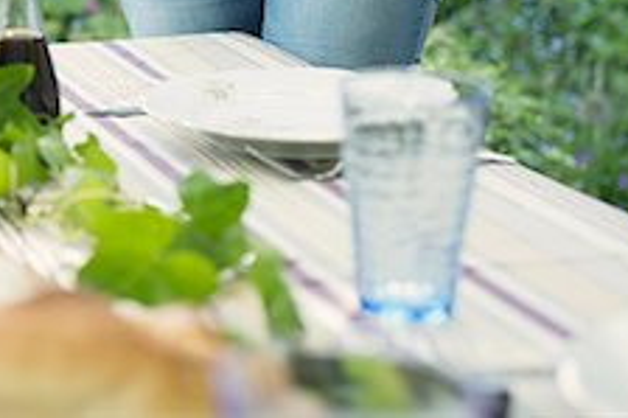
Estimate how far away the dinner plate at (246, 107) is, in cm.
205.7
